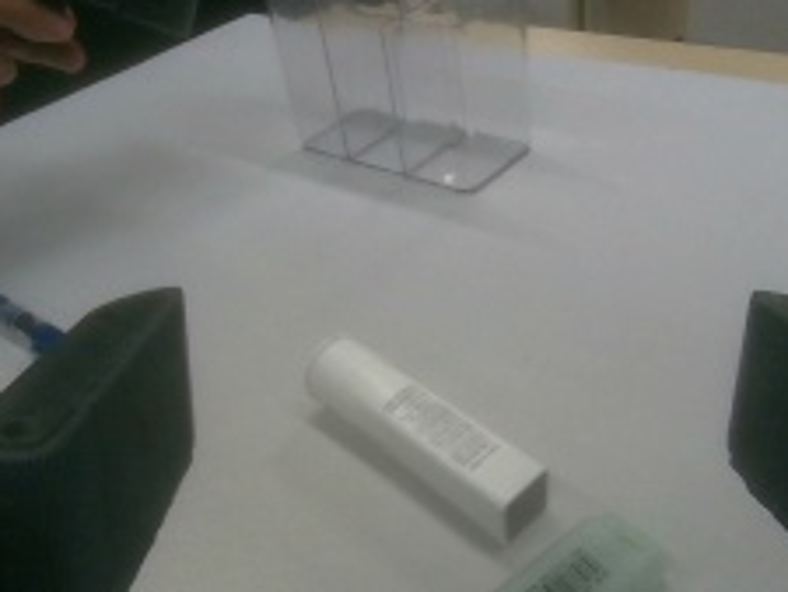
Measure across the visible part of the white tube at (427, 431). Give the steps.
Real size ~ 2.2 cm
Opposite edges: (403, 463), (448, 404)
Size in the image = sqrt((448 - 403)**2 + (463 - 404)**2) = 74 px
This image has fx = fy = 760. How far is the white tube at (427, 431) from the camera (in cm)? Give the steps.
Distance = focal length * real size / size in the image = 760 * 2.2 / 74 = 22.6 cm
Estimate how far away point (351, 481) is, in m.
0.244
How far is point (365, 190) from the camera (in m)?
0.398
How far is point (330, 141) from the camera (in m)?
0.428
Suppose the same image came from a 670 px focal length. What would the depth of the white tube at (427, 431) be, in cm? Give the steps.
Distance = focal length * real size / size in the image = 670 * 2.2 / 74 = 19.9 cm
